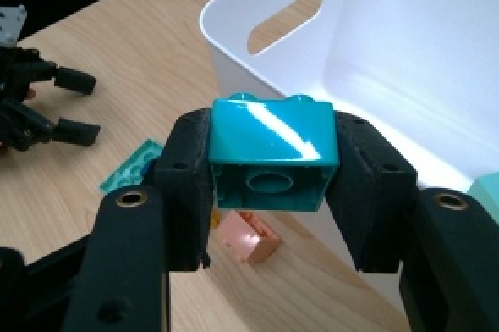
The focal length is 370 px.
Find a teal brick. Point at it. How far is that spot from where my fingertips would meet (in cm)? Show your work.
Where the fingertips would meet: at (268, 150), depth ≈ 11.2 cm
Teal brick: at (271, 153), depth ≈ 9.4 cm
Ahead = object depth − fingertip depth = 9.4 − 11.2 = -1.8 cm
Right of the fingertips ≈ -0.1 cm
Down from the fingertips ≈ 0.0 cm
Distance = √(ahead² + right² + down²) = √((-1.8)² + (-0.1)² + 0.0²) = 1.8 cm
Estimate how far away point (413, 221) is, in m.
0.071
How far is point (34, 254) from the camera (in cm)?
29.7
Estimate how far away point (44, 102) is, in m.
0.419
